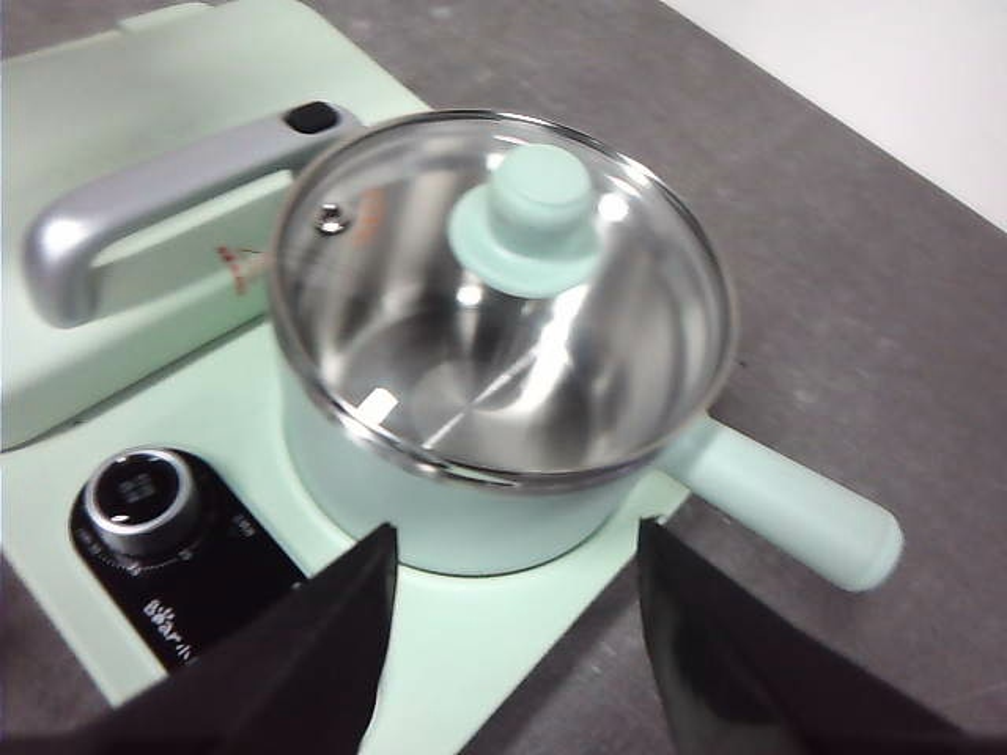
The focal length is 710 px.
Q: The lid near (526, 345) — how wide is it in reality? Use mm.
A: The width of the lid near (526, 345) is 154mm.
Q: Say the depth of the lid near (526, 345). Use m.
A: The lid near (526, 345) appears at a camera distance of 0.288m.
